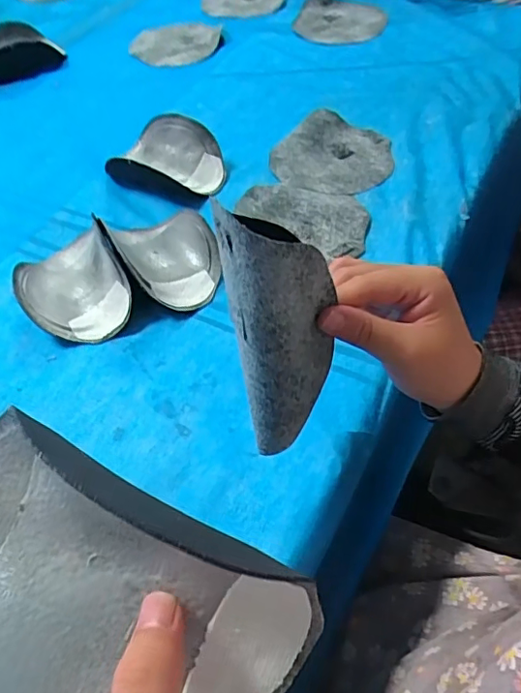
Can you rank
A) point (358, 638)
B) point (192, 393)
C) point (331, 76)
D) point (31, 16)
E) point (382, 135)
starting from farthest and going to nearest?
point (31, 16) → point (331, 76) → point (382, 135) → point (358, 638) → point (192, 393)

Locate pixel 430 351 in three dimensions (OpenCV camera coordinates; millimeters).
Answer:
(98, 3, 314)

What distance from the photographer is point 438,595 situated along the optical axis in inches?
19.02

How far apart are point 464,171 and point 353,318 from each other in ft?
1.421

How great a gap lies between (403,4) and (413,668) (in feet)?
3.177

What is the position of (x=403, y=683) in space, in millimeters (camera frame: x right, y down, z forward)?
(111, 262, 405)

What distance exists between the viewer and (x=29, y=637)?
0.178m

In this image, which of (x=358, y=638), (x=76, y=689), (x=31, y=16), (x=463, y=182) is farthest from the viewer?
(x=31, y=16)

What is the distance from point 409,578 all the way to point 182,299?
13.80 inches

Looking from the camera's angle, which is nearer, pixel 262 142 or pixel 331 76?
pixel 262 142

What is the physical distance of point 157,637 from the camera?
0.165 metres

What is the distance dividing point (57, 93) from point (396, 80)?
471mm

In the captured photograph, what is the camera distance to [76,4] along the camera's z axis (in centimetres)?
96.0

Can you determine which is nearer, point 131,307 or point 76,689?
point 76,689

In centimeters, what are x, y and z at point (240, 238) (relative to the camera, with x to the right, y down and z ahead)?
(-0.9, -4.9, 25.0)

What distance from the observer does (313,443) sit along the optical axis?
41.9 centimetres

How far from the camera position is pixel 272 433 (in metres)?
0.322

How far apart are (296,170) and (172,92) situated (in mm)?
253

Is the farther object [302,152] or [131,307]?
[302,152]

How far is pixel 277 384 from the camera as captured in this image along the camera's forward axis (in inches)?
11.69

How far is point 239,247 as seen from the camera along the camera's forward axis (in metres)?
0.253

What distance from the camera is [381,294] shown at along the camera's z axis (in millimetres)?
311

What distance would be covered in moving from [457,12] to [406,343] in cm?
88.7
